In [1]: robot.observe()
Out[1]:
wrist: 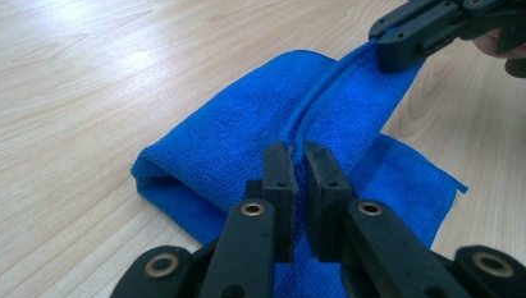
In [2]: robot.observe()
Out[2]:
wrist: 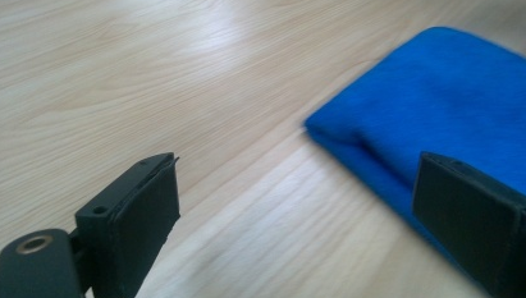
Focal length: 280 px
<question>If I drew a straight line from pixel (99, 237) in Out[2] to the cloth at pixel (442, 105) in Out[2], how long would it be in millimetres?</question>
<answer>That's roughly 186 mm.</answer>
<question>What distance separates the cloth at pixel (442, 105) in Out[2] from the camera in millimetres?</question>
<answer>It's roughly 168 mm from the lens.</answer>
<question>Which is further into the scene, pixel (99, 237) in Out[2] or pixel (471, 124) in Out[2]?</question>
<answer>Pixel (471, 124) in Out[2] lies farther out.</answer>
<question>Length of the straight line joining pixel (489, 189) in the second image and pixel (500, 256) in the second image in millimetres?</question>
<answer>Looks like 16 mm.</answer>
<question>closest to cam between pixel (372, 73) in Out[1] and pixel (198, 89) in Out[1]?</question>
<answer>Pixel (372, 73) in Out[1].</answer>
